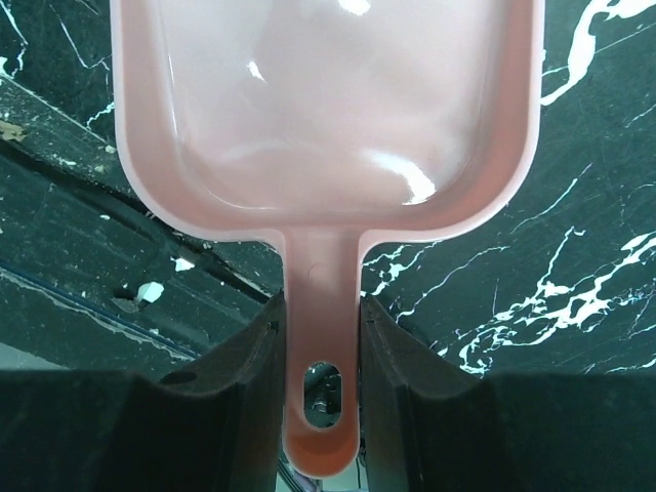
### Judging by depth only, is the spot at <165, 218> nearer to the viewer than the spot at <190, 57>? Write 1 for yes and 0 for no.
1

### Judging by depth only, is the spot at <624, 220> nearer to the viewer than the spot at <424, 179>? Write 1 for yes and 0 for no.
0

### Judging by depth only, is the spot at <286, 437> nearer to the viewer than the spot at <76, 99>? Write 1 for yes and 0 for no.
1

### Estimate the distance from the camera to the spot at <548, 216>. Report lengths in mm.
230

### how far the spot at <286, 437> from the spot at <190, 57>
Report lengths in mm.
147

